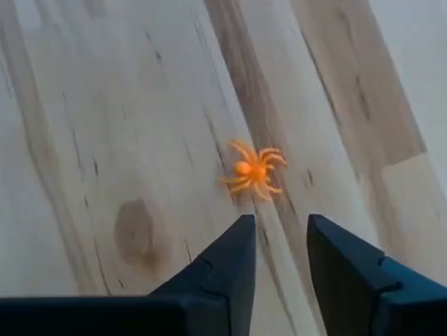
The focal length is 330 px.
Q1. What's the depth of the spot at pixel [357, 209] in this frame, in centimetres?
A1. approx. 15.7 centimetres

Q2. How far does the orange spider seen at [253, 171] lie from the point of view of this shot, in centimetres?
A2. approx. 15.7 centimetres

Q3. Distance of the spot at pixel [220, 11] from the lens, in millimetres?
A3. approx. 170 millimetres

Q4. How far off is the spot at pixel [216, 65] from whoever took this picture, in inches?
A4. approx. 6.5 inches

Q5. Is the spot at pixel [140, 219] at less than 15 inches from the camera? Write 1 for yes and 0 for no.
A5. 1

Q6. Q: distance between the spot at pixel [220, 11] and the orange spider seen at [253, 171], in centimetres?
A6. approx. 8.5 centimetres

